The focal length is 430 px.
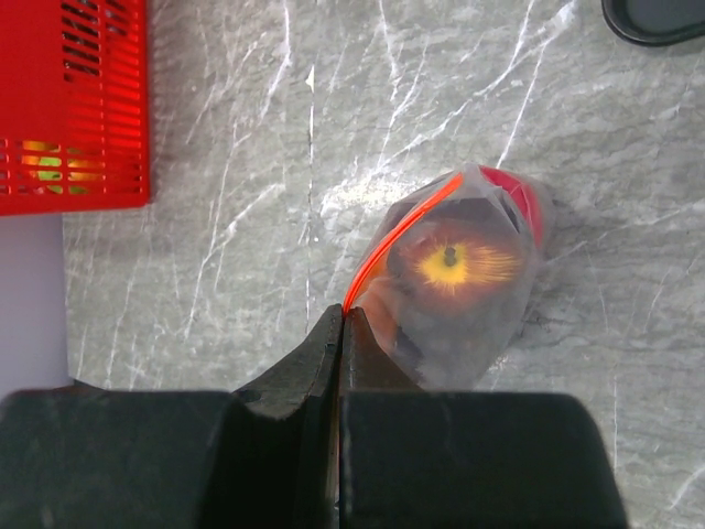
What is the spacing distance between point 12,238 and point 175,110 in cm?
36.7

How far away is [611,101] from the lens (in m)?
0.307

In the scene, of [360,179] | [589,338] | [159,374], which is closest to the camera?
[589,338]

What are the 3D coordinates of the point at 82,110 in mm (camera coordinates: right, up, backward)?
(-316, 172, -485)

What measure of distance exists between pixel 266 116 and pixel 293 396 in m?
0.444

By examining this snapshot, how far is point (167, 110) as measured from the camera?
55.0cm

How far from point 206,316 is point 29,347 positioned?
0.392 m

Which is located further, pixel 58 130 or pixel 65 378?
pixel 65 378

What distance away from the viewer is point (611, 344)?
1.040ft

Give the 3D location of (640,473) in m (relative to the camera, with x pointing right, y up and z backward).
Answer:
(0.205, -0.154, -0.313)

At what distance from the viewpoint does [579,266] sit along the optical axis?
324mm

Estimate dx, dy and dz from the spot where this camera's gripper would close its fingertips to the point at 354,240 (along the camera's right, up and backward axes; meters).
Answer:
(-0.001, 0.039, -0.274)

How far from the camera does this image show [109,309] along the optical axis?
650 mm

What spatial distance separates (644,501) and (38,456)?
39.9cm

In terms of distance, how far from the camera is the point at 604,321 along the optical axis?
12.54 inches

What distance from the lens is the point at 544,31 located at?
326 millimetres

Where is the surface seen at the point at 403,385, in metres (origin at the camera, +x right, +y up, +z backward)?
(0.008, -0.023, -0.081)

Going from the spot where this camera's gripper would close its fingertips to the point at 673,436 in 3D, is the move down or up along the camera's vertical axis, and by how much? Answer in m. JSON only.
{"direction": "down", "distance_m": 0.105}

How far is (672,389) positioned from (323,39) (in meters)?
0.421

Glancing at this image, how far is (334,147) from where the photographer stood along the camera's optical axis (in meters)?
0.428

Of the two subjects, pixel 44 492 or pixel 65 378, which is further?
pixel 65 378

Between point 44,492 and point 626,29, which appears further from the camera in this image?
point 626,29

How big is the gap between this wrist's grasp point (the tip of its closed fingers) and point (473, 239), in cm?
9.5

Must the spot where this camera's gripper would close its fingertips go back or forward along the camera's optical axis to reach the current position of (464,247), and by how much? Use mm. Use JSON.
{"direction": "forward", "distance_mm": 66}

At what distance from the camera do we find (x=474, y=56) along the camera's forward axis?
0.354 metres

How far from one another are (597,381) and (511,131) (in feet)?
0.667

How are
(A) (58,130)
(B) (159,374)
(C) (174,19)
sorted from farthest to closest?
1. (B) (159,374)
2. (C) (174,19)
3. (A) (58,130)
